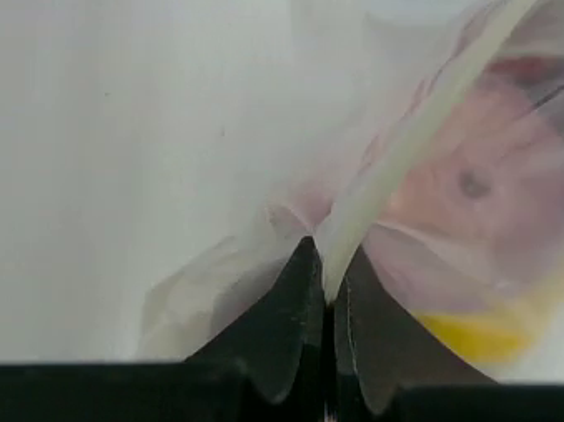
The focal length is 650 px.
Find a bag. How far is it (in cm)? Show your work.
Pixel: (486, 176)
Opposite edges: (377, 97), (560, 301)
Apparent size = sqrt((560 - 377)^2 + (301 - 97)^2) = 274 px
Physical size ≈ 16.4 cm
Depth = focal length * physical size / apparent size = 650 * 16.4 / 274 = 38.9 cm
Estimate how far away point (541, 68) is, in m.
0.394
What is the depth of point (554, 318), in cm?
37.3
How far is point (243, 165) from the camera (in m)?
0.414
